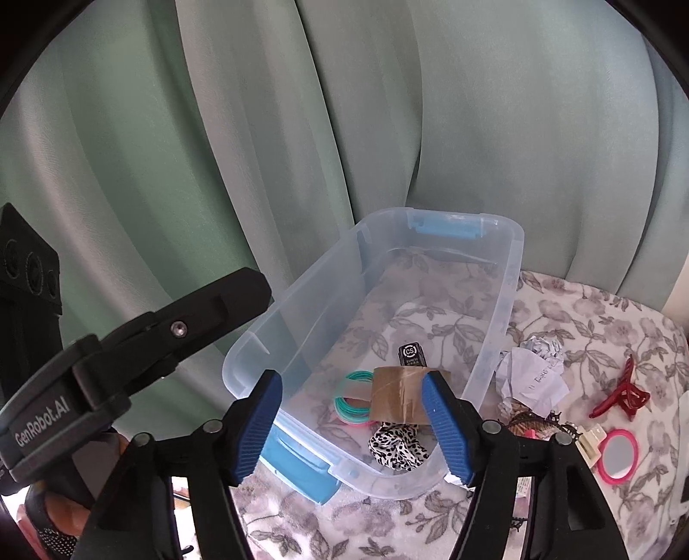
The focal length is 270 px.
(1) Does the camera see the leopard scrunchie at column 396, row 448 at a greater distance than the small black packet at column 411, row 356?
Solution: no
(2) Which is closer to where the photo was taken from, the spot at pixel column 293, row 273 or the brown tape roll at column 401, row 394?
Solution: brown tape roll at column 401, row 394
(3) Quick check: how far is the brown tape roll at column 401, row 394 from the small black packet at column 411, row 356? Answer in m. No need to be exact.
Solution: 0.10
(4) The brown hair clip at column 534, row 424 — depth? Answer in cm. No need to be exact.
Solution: 21
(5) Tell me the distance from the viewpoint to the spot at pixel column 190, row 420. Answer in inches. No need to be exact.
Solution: 13
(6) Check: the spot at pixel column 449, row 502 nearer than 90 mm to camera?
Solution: no
